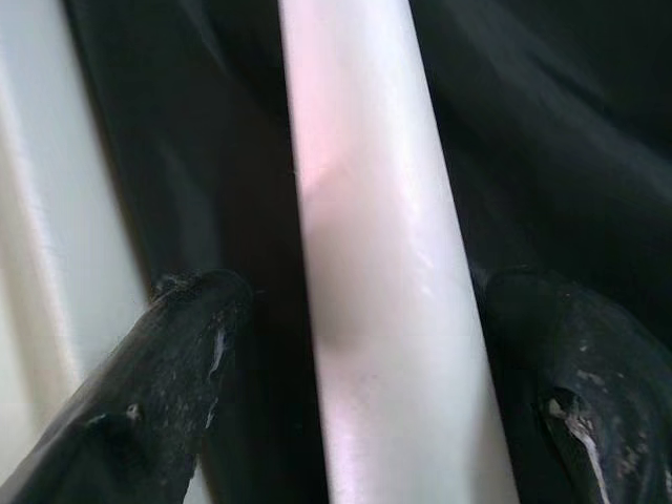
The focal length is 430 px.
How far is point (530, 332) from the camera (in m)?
0.073
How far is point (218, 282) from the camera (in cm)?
8.6
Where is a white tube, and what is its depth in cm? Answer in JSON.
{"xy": [414, 435], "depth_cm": 6.9}
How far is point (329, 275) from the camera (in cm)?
8.2
